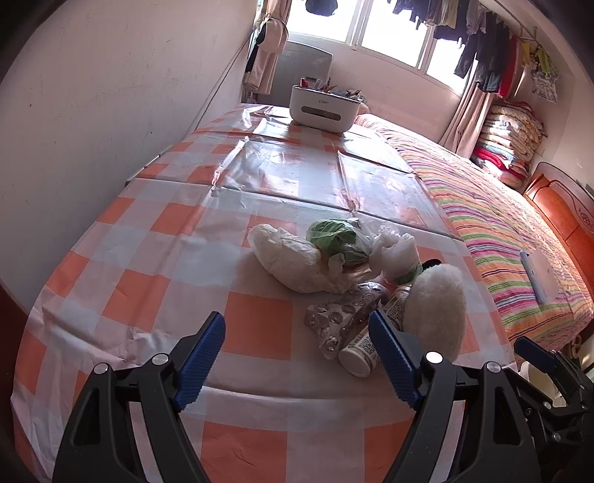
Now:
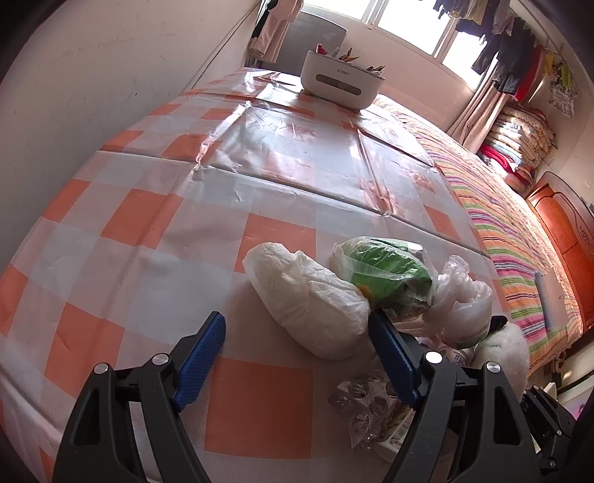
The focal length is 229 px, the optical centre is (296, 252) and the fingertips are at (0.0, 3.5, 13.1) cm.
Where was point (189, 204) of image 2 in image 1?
[211, 210]
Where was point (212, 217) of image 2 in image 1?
[226, 218]
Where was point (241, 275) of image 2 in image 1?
[247, 248]
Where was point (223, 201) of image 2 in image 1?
[233, 208]
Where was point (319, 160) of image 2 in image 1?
[302, 178]
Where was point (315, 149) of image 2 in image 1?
[299, 170]
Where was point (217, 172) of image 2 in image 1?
[227, 191]
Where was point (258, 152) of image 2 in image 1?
[256, 175]
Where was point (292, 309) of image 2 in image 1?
[274, 258]
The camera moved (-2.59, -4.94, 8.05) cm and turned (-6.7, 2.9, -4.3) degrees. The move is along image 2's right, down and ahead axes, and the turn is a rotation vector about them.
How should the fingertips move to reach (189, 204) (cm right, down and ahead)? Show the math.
Match in image 1: (211, 210)
Lens distortion: small
With the camera's turn undone = (211, 210) rotated by (6.7, -2.9, 4.3) degrees = (199, 173)
Shift in y = 173 - 204 = -31 px
Pixels from centre = 173 - 252 = -79 px
Depth = (focal length * move down - pixels from centre * move ahead) / shift = (229 * (-4.94) - (-79) * 8.05) / (-31) = (-1131.26 - (-635.95)) / (-31) = -495.31 / (-31) = 16.0 cm
Right of the camera: about -8.3 cm
Down from the camera: about -3.7 cm
From the fingertips = (right, down, depth) - fingertips = (-8.3, -3.7, 16.0) - (0.0, 3.5, 13.1) = (-8.3, -7.2, 2.9) cm
Between the fingers? no
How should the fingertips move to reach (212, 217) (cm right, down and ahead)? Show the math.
Match in image 1: (226, 218)
Lens distortion: small
With the camera's turn undone = (226, 218) rotated by (6.7, -2.9, 4.3) degrees = (215, 183)
Shift in y = 183 - 217 = -34 px
Pixels from centre = 183 - 252 = -69 px
Depth = (focal length * move down - pixels from centre * move ahead) / shift = (229 * (-4.94) - (-69) * 8.05) / (-34) = (-1131.26 - (-555.45)) / (-34) = -575.81 / (-34) = 16.9 cm
Right of the camera: about -6.6 cm
Down from the camera: about -2.7 cm
From the fingertips = (right, down, depth) - fingertips = (-6.6, -2.7, 16.9) - (0.0, 3.5, 13.1) = (-6.6, -6.2, 3.8) cm
Between the fingers? no
